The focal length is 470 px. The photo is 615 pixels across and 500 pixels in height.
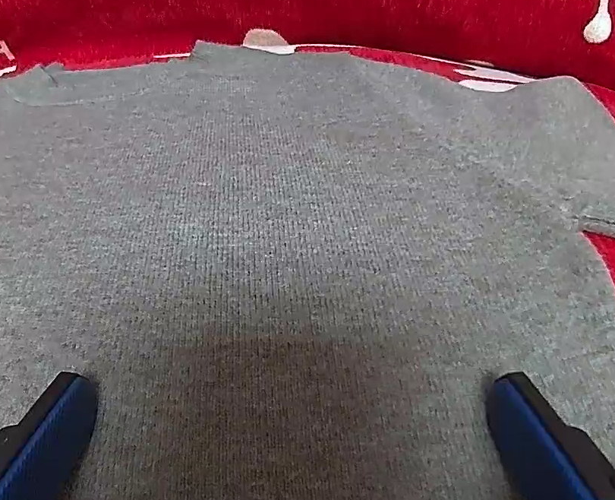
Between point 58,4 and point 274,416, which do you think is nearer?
point 274,416

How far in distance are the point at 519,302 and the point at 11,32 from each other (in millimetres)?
430

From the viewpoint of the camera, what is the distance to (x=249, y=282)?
13.6 cm

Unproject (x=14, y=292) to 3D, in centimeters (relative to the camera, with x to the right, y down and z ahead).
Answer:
(-9.3, 1.4, 12.9)

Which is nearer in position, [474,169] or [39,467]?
[39,467]

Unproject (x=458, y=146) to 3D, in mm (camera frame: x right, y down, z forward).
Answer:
(68, -46, 199)

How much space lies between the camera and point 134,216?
0.16 metres

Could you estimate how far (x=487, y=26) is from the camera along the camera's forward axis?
0.33 metres

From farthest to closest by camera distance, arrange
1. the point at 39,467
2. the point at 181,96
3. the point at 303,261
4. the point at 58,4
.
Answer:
the point at 58,4 → the point at 181,96 → the point at 303,261 → the point at 39,467

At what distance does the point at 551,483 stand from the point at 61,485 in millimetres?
100

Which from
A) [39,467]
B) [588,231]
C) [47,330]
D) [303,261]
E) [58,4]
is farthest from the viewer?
[58,4]

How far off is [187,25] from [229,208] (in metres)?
0.25

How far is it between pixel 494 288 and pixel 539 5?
308 mm

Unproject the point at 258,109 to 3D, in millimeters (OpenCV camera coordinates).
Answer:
(-24, -69, 223)

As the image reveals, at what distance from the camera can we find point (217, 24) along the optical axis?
1.108 feet

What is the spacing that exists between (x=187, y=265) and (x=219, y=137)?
8.1cm

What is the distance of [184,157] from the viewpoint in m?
0.19

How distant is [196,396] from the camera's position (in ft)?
0.36

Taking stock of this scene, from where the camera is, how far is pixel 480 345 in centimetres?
12.0

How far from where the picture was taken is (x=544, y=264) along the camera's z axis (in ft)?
0.46

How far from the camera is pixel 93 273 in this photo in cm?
13.7

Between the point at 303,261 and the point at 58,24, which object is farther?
the point at 58,24

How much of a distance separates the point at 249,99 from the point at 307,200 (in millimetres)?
95
